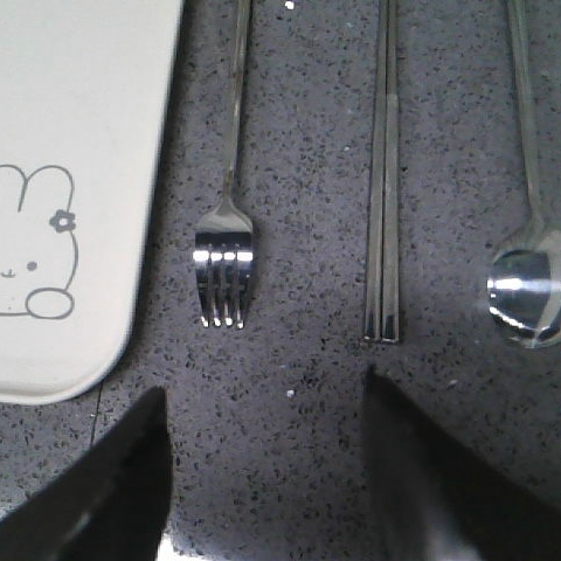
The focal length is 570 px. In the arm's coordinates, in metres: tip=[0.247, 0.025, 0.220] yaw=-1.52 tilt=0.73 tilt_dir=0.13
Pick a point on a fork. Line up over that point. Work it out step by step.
Fork: at (224, 254)
Where the gripper would land: (290, 454)
Gap right in the picture ≈ -0.023 m
Gap up in the picture ≈ 0.076 m
Picture right, in the arm's axes = (cos(yaw), sin(yaw)) = (cos(-1.52), sin(-1.52)) = (0.051, -0.999)
Picture up, in the arm's axes = (-sin(yaw), cos(yaw)) = (0.999, 0.051)
Move = gap right × picture right + gap up × picture up = -0.023 × (0.051, -0.999) + 0.076 × (0.999, 0.051) = (0.075, 0.027) m
New position = tip + move = (0.247, 0.025) + (0.075, 0.027) = (0.322, 0.052) m
Distance to move = √(0.075² + 0.027²) = 0.080 m
Lined up before the move (within 0.02 m)? 0.080 ≥ 0.02, so no
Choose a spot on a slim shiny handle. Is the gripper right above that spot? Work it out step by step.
Slim shiny handle: at (231, 81)
Where the gripper would land: (290, 454)
Gap right in the picture ≈ -0.021 m
Gap up in the picture ≈ 0.168 m
Picture right, in the arm's axes = (cos(yaw), sin(yaw)) = (cos(-1.52), sin(-1.52)) = (0.051, -0.999)
Picture up, in the arm's axes = (-sin(yaw), cos(yaw)) = (0.999, 0.051)
Move = gap right × picture right + gap up × picture up = -0.021 × (0.051, -0.999) + 0.168 × (0.999, 0.051) = (0.167, 0.030) m
New position = tip + move = (0.247, 0.025) + (0.167, 0.030) = (0.414, 0.055) m
Distance to move = √(0.167² + 0.030²) = 0.170 m
Lined up (within 0.02 m)? 0.170 ≥ 0.02, so no
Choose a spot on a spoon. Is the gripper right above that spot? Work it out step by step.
Spoon: at (535, 281)
Where the gripper would land: (290, 454)
Gap right in the picture ≈ 0.099 m
Gap up in the picture ≈ 0.064 m
Picture right, in the arm's axes = (cos(yaw), sin(yaw)) = (cos(-1.52), sin(-1.52)) = (0.051, -0.999)
Picture up, in the arm's axes = (-sin(yaw), cos(yaw)) = (0.999, 0.051)
Move = gap right × picture right + gap up × picture up = 0.099 × (0.051, -0.999) + 0.064 × (0.999, 0.051) = (0.069, -0.096) m
New position = tip + move = (0.247, 0.025) + (0.069, -0.096) = (0.316, -0.071) m
Distance to move = √(0.069² + (-0.096)²) = 0.118 m
Lined up (within 0.02 m)? 0.118 ≥ 0.02, so no
